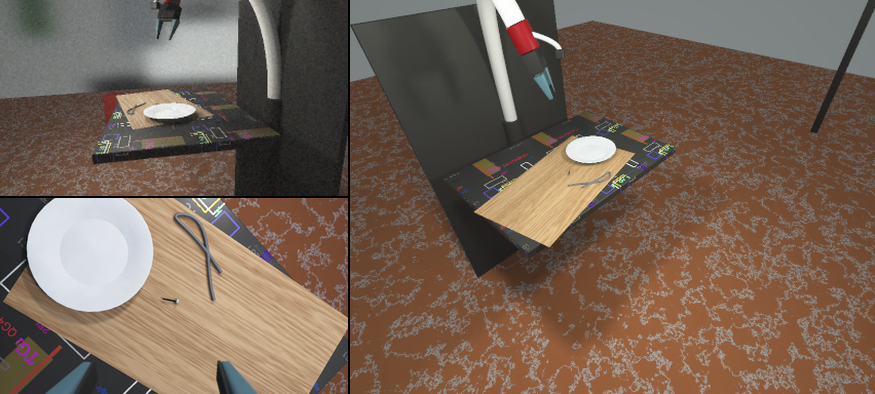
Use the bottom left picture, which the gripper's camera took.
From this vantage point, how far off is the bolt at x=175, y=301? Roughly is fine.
40 centimeters.

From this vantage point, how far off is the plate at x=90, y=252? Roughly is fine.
38 centimeters.

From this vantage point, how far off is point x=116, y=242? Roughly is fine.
39 centimeters.

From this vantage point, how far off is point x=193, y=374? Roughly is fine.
41 centimeters.

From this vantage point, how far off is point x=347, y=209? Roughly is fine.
129 centimeters.

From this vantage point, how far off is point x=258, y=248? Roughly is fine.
42 centimeters.

